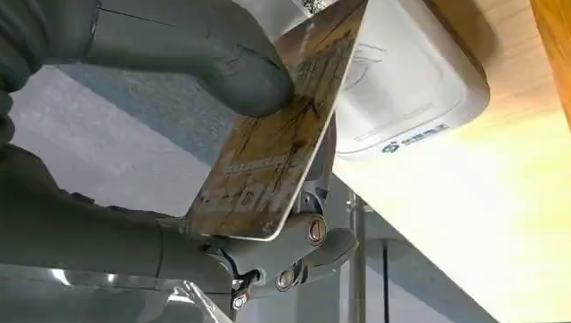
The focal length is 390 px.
How far does the spot at pixel (334, 317) lie from the point of view of this shot (inches)? Digits only.
45.3
I'd like the distance from the camera to the spot at pixel (468, 6). I need it in inches. Digits only.
6.6
From the viewpoint of this shot, is the spot at pixel (442, 207) under 6 in away?
no
I'd like to know which is nearer the camera: the spot at pixel (466, 231) or the spot at pixel (539, 156).
spot at pixel (539, 156)
How far is the spot at pixel (507, 229) from me, looking through this camera (inches)? Digits only.
13.0
How far does the camera sit from the spot at pixel (274, 14) (inches)? Digits only.
5.7
What distance is there between the spot at pixel (539, 156) and the spot at pixel (334, 317) (inches)? Digits only.
39.8
need distance the spot at pixel (507, 229) to the spot at pixel (274, 14)
I need it in inches. Digits only.
11.4
